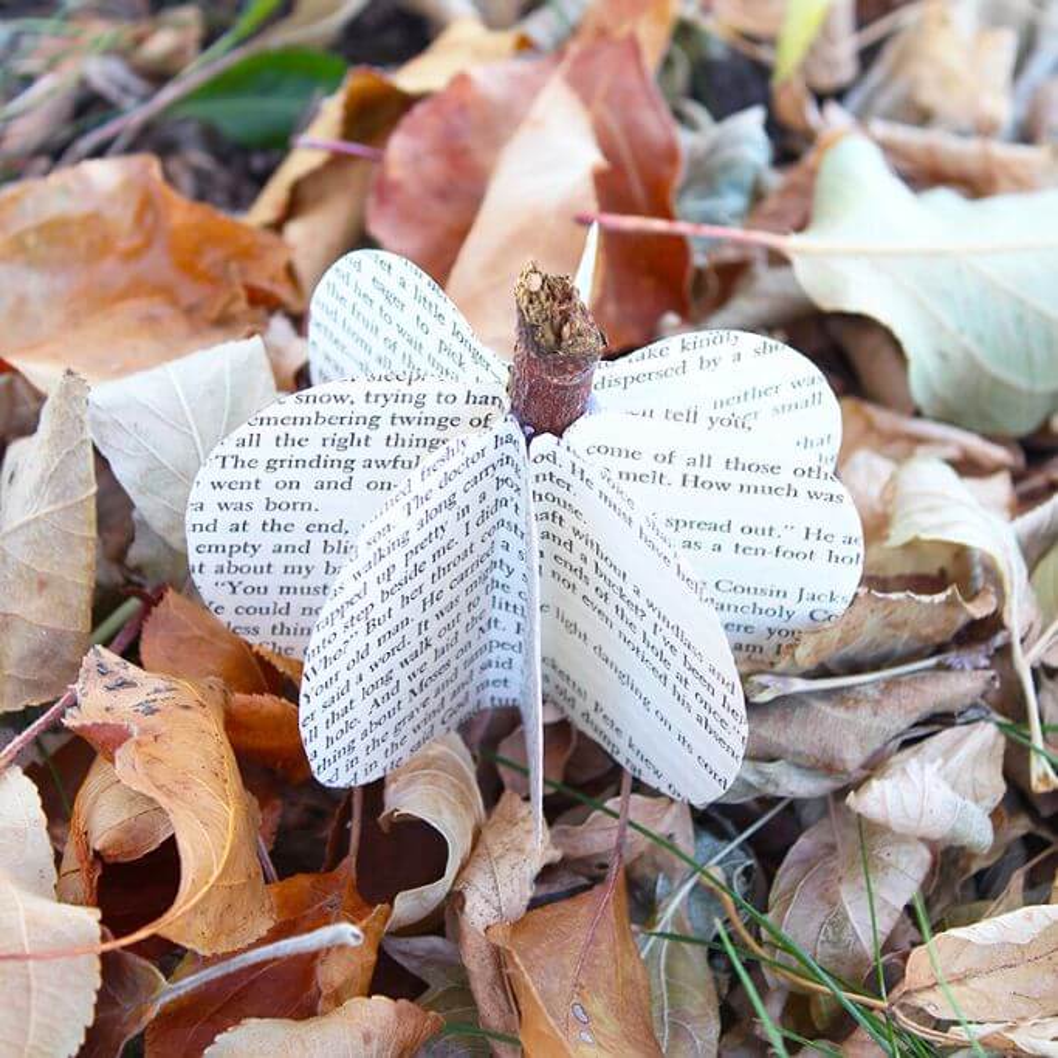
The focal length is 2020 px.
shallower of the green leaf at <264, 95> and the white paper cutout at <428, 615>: The white paper cutout.
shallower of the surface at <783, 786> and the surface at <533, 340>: The surface at <533, 340>.
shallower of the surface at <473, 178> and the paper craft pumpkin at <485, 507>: The paper craft pumpkin at <485, 507>.
